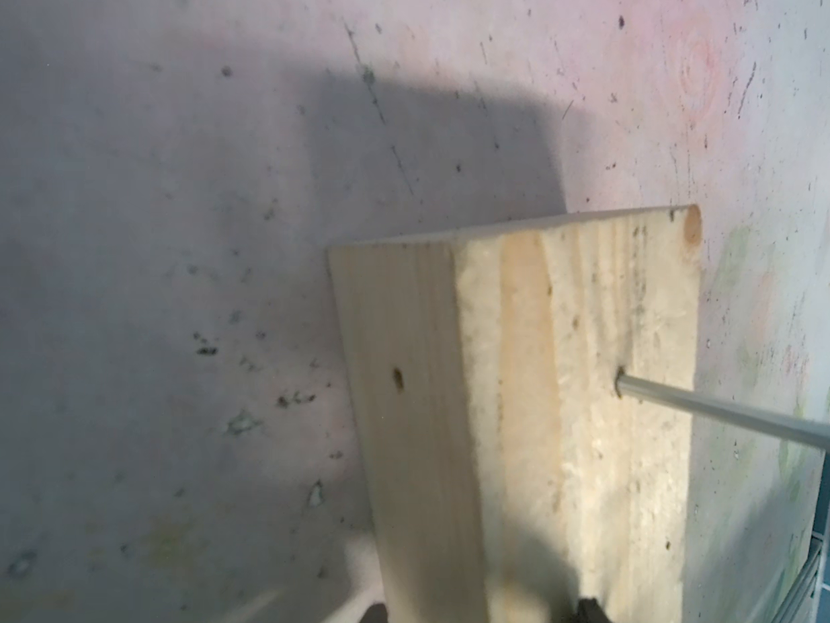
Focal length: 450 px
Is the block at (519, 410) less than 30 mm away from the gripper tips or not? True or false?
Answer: false
